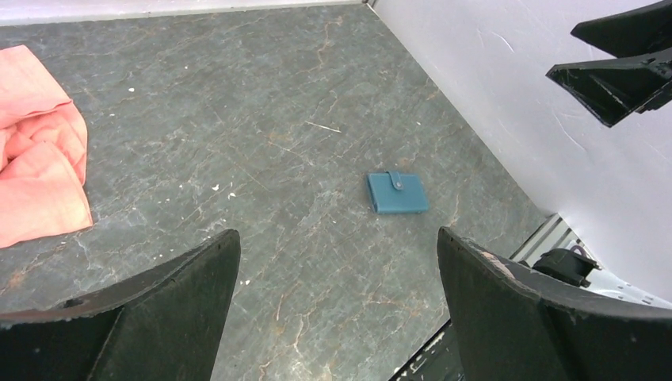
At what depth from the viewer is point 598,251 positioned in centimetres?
74.5

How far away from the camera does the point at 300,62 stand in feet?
2.262

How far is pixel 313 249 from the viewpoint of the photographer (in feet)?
1.654

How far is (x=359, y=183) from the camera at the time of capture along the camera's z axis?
0.598 metres

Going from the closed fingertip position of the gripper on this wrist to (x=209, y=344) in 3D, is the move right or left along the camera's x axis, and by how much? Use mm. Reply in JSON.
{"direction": "left", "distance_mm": 42}

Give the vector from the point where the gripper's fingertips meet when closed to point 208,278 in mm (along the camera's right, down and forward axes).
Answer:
(-42, 10, -37)

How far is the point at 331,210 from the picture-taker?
55.0 centimetres

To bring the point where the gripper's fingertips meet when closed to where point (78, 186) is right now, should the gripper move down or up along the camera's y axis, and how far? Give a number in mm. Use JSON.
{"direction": "up", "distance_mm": 25}

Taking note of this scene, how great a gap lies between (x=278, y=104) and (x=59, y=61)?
1.053 ft

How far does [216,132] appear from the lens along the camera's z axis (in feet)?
1.758

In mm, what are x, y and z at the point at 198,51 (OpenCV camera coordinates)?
(-251, -247, 599)

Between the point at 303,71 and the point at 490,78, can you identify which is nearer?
the point at 303,71

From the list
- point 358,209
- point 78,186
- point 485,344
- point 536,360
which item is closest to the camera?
point 536,360

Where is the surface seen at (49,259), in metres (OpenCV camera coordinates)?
(-0.323, 0.075, 0.375)

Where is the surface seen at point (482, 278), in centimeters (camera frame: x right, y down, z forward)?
(4.1, 2.5, 9.9)

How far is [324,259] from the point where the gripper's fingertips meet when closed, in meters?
0.365

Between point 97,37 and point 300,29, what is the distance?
1.235 ft

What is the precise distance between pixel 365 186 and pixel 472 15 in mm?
481

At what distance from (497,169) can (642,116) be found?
0.264 m

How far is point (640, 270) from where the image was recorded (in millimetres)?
701

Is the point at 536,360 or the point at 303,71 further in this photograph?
the point at 303,71

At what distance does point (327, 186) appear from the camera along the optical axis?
0.569 meters

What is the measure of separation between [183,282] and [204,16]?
0.693 metres

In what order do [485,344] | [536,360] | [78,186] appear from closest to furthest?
[536,360] < [485,344] < [78,186]

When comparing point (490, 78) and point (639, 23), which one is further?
point (490, 78)

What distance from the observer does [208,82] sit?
1.887 feet

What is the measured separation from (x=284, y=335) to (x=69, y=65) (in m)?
0.491
